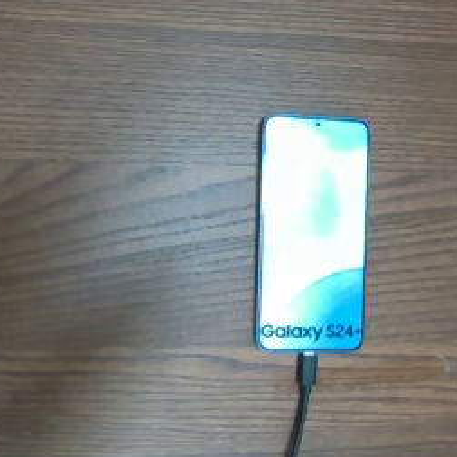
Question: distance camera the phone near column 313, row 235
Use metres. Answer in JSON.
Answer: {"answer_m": 0.395}

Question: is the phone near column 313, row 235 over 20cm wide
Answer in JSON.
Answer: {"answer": false}

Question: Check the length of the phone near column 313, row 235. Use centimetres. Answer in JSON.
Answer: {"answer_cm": 15.5}

